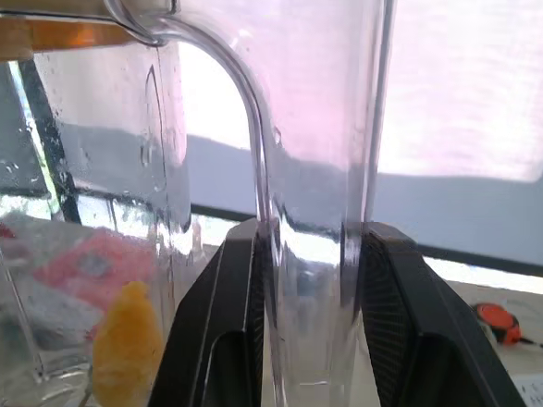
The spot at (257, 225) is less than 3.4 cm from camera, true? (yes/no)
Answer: no
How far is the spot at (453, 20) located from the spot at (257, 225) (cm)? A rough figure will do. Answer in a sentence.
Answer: distance from the spot at (453, 20) to the spot at (257, 225) is roughly 59 cm
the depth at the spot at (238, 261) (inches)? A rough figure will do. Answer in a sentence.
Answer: The spot at (238, 261) appears at a camera distance of 3 in.
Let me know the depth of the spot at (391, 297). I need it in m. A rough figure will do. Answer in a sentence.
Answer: The spot at (391, 297) sits 0.07 m from the camera.
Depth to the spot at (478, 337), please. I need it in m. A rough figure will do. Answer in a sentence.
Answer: In camera coordinates, the spot at (478, 337) has a depth of 0.06 m.
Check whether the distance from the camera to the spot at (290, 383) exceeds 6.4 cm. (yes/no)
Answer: yes
